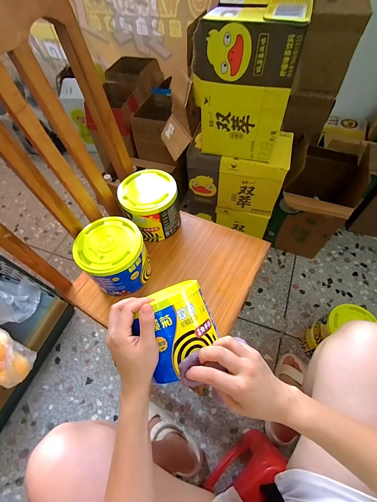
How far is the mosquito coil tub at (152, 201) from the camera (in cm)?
59.4
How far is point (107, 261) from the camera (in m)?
0.474
